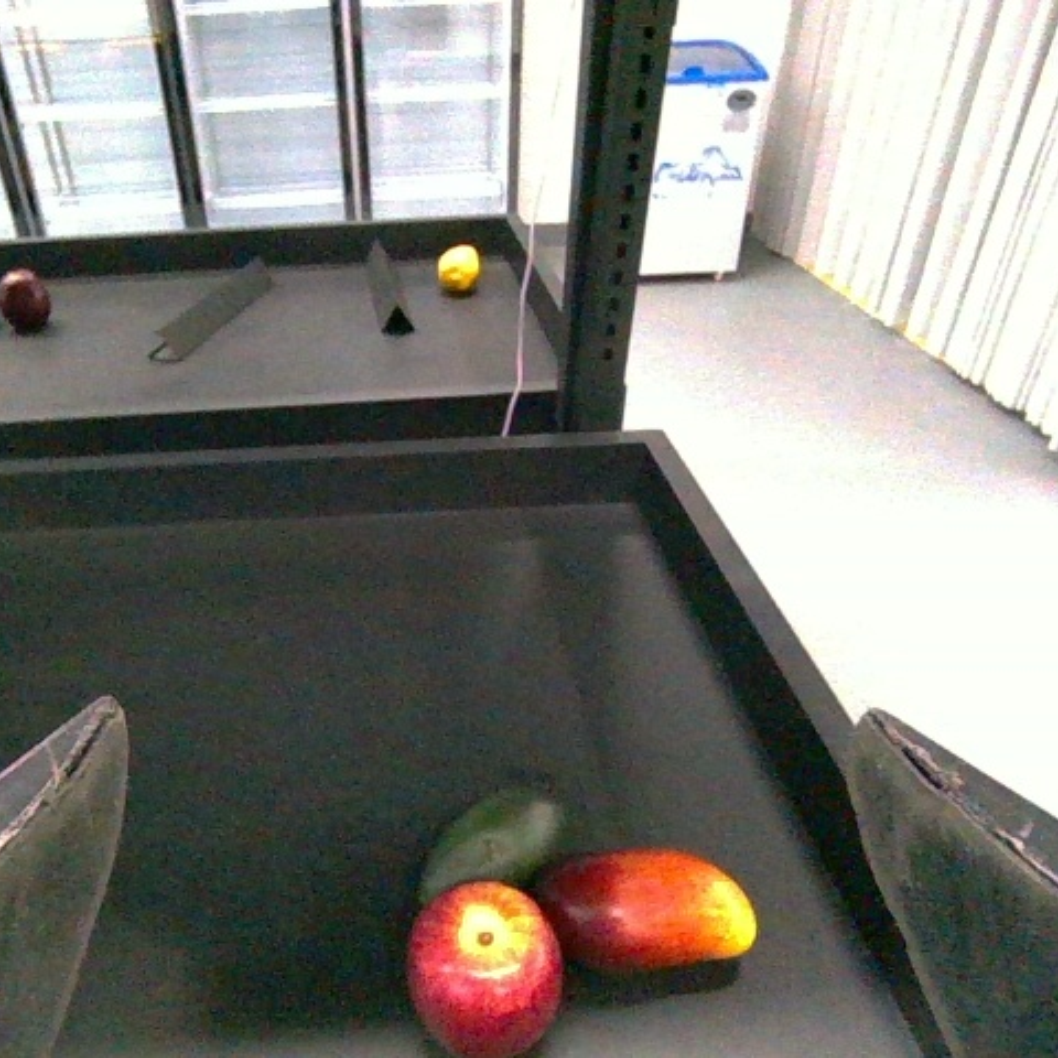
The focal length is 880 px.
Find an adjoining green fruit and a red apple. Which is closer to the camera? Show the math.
Adjoining green fruit: pixel (505, 838), depth ≈ 50.7 cm
Red apple: pixel (486, 957), depth ≈ 42.7 cm
Comparison: 42.7 < 50.7
Answer: red apple
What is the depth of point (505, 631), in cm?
73.2
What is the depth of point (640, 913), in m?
0.461
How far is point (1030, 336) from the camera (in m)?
2.414
